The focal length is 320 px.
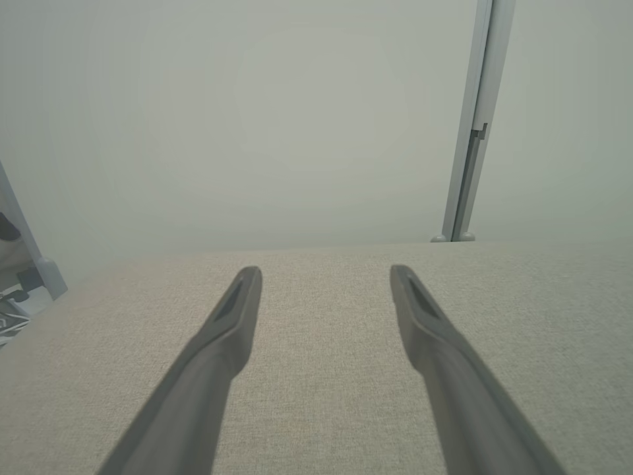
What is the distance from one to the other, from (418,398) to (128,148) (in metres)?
0.712

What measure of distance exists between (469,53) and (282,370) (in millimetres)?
688

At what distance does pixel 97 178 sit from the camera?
0.705 meters

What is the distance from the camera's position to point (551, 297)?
341 millimetres

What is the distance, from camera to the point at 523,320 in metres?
0.309

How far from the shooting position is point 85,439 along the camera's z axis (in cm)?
23.0

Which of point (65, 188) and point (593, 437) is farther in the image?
point (65, 188)

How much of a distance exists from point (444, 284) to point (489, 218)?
0.519m

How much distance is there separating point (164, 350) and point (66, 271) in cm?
68.3

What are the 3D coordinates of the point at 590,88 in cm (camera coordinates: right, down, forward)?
(58.7, -32.1, 65.5)

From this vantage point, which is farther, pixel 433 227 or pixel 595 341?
pixel 433 227

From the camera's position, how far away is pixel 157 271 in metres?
0.457

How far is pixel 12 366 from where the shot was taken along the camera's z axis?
1.012ft

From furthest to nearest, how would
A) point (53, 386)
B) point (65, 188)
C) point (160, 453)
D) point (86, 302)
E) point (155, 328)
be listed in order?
point (65, 188) → point (86, 302) → point (155, 328) → point (53, 386) → point (160, 453)

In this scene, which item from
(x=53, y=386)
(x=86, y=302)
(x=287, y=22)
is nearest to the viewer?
(x=53, y=386)

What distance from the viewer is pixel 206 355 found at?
0.072m

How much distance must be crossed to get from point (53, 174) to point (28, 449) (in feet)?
2.137

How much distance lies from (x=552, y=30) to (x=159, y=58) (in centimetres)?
76.3

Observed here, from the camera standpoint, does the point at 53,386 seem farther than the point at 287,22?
No

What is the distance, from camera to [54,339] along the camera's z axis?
340 millimetres

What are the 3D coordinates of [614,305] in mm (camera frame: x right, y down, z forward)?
(325, 74, 324)

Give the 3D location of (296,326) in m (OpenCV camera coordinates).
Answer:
(-0.020, 0.089, 0.322)

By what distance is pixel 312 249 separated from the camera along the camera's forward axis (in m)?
0.492
